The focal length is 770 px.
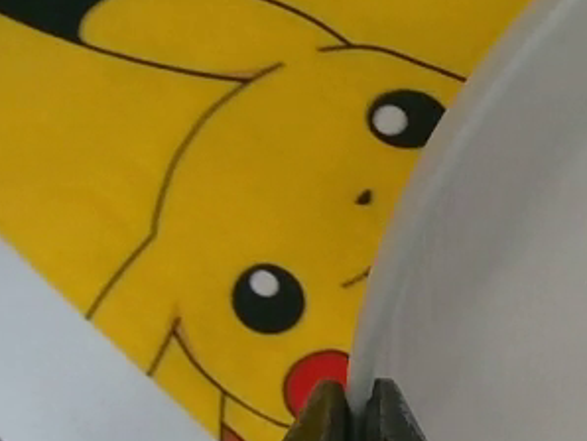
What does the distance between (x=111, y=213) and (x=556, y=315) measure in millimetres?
186

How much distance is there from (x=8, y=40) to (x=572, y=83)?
0.223 m

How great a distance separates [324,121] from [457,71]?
51mm

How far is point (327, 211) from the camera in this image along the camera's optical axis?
0.291 m

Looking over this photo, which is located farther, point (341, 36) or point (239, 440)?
point (239, 440)

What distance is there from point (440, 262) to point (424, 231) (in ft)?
0.050

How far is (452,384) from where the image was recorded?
6.56 inches

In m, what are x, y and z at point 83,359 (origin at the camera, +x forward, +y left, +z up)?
(0.315, 0.083, -0.056)

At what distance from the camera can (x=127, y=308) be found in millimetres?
308

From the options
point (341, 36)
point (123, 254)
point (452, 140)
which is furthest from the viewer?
point (123, 254)

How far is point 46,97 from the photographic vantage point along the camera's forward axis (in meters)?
0.298

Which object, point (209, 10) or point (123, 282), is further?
point (123, 282)

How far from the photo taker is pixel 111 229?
30.4 cm

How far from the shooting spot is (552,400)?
182mm

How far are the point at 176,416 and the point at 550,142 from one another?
8.53 inches

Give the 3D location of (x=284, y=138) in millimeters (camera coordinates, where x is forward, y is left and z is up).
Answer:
(289, 3, 30)

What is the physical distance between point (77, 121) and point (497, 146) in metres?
0.198

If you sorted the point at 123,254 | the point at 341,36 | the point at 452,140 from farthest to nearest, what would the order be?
the point at 123,254, the point at 341,36, the point at 452,140

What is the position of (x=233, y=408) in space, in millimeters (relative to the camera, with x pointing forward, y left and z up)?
(310, 24, -76)

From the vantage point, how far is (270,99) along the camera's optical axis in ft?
0.943

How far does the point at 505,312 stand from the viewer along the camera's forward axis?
0.164 metres

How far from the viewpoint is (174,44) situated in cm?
28.9

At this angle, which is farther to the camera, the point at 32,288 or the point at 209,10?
the point at 32,288
